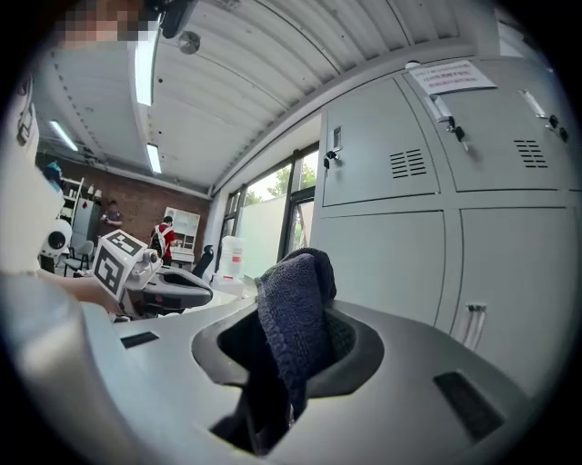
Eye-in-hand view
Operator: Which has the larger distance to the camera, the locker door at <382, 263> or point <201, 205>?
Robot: point <201, 205>
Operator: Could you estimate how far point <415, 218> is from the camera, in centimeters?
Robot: 19.4
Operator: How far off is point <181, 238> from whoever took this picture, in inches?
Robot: 133.6
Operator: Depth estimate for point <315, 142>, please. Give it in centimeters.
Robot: 150.7
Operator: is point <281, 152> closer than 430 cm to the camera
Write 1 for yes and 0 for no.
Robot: 1
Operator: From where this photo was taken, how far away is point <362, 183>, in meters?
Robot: 0.284
